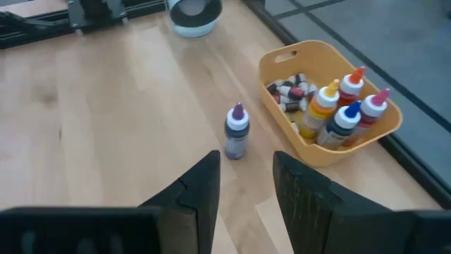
Aiming the end effector at the orange bin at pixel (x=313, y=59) requires, in the camera image, a move up.
The Euclidean distance from the gripper fingertips to the red-labelled bottle at pixel (x=373, y=106) is 27.5cm.
Compared with the jaws, the orange bin is off to the right.
